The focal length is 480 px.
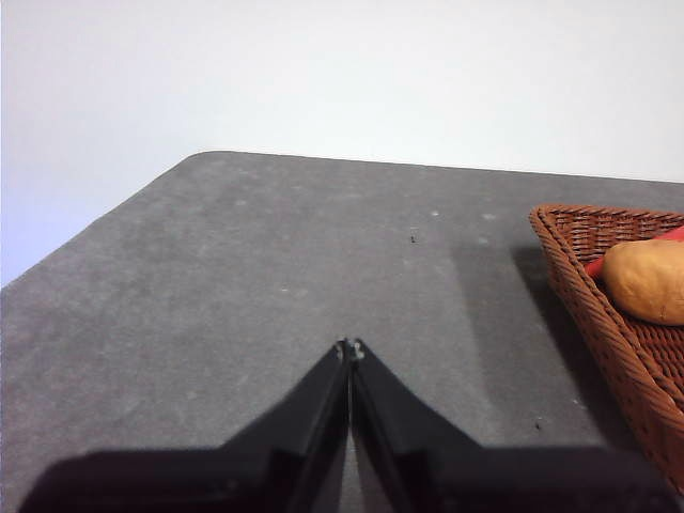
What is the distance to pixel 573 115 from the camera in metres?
0.710

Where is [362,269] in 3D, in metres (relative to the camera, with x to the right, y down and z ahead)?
(0.012, 0.012, 0.452)

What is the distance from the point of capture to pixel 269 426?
0.085 meters

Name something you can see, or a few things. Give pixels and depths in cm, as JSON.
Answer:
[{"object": "table", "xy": [268, 278], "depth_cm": 42.9}]

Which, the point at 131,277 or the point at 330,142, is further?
the point at 330,142

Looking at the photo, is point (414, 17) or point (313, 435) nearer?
point (313, 435)

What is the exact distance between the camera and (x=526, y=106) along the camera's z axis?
70.9cm

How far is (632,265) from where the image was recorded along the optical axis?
14.31 inches

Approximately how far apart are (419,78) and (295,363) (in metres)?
0.517

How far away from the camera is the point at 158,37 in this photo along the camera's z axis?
70.2cm

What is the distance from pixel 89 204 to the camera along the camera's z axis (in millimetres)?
816

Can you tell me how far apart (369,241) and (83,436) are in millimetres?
315

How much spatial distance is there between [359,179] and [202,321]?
15.07 inches

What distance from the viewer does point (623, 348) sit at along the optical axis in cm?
26.0

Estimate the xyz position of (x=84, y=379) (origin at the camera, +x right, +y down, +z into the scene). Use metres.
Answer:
(-0.166, 0.077, 0.307)

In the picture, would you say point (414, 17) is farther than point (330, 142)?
No

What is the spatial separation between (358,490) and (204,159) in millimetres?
606

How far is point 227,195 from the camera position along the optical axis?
607 mm
